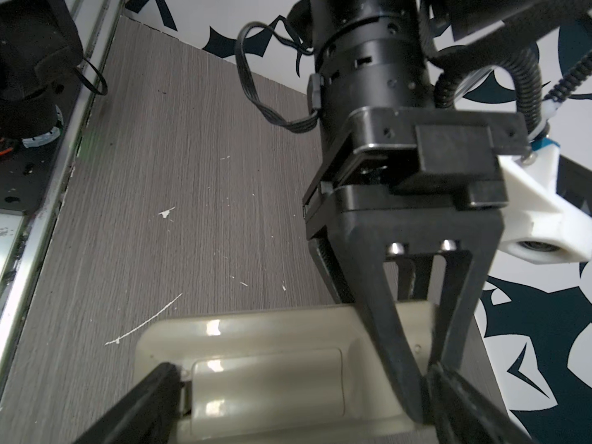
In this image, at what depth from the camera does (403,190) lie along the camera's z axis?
100mm

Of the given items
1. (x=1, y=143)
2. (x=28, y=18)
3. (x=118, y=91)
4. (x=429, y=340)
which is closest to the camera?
(x=429, y=340)

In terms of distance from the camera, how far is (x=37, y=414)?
236mm

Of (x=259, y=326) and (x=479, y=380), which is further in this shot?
(x=479, y=380)

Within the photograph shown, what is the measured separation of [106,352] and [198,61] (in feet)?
1.45

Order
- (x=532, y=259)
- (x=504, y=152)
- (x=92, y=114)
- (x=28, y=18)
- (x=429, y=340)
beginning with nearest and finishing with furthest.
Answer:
(x=504, y=152), (x=429, y=340), (x=532, y=259), (x=28, y=18), (x=92, y=114)

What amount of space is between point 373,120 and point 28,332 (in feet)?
1.09

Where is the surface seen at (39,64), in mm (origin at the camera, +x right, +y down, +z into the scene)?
(-209, -121, 233)

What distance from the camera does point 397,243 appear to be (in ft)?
0.33

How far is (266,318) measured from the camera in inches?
4.42

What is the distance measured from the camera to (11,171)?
0.939 feet

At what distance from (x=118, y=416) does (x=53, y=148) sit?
349mm

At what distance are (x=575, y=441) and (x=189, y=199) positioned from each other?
0.72m

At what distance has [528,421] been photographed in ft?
1.65

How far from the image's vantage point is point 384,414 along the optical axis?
0.11 metres

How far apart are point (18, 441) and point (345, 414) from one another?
279 millimetres

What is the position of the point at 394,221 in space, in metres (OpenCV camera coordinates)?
(0.036, 0.000, 0.100)

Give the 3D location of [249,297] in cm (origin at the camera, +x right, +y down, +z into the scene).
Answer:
(-5.9, 9.1, 36.1)

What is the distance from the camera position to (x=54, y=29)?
0.24 meters

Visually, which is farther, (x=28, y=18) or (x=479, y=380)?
(x=479, y=380)

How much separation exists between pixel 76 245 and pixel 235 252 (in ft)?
0.55

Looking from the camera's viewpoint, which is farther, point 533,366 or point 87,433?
point 533,366

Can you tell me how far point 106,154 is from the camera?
351 mm
